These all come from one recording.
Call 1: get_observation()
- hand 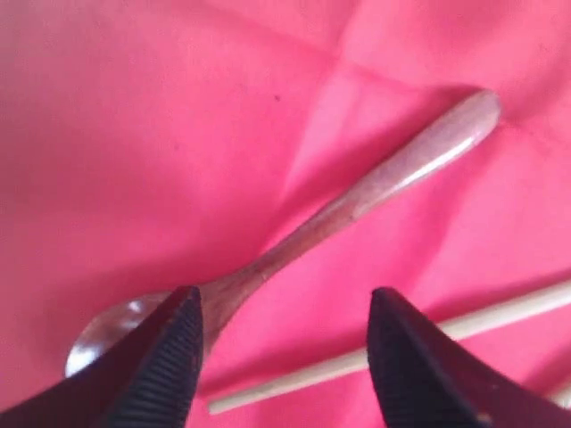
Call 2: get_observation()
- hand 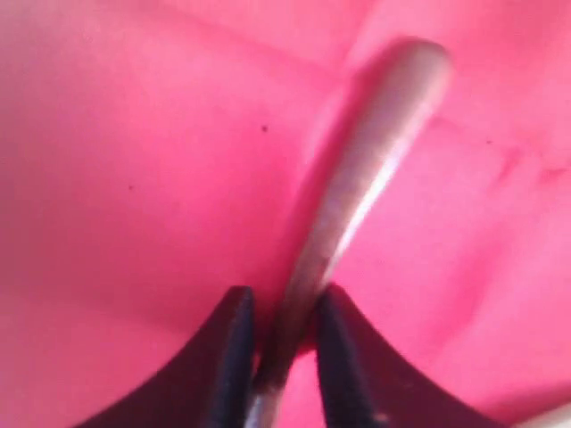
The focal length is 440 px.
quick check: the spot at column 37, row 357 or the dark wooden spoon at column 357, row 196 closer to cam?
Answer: the dark wooden spoon at column 357, row 196
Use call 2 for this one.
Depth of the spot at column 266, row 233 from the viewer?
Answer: 114 mm
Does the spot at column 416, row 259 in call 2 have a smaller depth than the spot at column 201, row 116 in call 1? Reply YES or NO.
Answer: YES
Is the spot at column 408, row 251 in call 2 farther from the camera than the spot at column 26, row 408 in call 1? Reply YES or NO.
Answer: YES
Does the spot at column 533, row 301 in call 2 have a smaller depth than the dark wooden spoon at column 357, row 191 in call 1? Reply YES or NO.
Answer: YES
